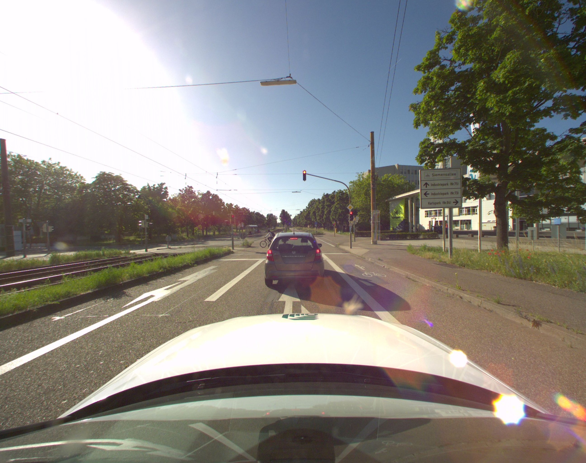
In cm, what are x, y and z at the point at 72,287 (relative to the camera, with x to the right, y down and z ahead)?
(-528, 133, 516)

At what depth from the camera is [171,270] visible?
28.1ft

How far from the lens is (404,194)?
44.4 m

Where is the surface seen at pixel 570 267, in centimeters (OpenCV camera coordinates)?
(643, 87, 516)

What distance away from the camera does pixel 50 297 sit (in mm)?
4641

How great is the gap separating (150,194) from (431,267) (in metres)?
46.7

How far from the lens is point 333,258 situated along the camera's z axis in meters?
12.5

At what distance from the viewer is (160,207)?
41.8 meters

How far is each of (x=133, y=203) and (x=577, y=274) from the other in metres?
56.2

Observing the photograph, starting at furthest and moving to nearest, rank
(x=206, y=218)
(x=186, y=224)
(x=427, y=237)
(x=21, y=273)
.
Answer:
(x=206, y=218) > (x=186, y=224) > (x=427, y=237) > (x=21, y=273)

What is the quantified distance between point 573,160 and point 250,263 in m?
13.9

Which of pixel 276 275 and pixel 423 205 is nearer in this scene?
pixel 276 275

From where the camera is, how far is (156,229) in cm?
5263

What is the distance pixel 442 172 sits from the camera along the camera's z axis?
1005cm

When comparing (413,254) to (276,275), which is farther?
(413,254)

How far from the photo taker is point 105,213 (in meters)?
36.3

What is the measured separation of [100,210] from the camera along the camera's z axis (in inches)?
1416

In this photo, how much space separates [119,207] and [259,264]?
39.4 m

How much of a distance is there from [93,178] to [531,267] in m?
53.2

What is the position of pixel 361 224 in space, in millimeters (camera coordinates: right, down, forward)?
(15255, -1367, 51947)

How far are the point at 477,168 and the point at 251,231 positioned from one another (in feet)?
205

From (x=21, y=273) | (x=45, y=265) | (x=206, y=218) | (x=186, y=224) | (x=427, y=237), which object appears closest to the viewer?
(x=21, y=273)

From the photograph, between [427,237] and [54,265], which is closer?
[54,265]
